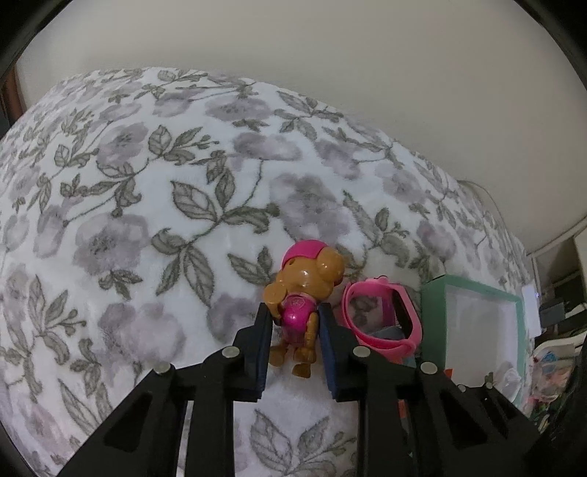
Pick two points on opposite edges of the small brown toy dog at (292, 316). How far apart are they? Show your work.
Actual size ~ 7.8 cm
Opposite edges: (276, 366), (317, 240)
Apparent size = sqrt((317 - 276)**2 + (366 - 240)**2) = 133 px
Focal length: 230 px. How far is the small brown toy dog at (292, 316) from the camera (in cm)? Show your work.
Depth = focal length * actual size / apparent size = 230 * 7.8 / 133 = 13.5 cm
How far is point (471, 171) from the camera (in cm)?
29.5
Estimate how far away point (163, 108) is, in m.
0.195
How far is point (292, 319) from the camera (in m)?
0.106
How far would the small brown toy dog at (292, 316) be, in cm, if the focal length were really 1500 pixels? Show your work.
Depth = focal length * actual size / apparent size = 1500 * 7.8 / 133 = 88.0 cm
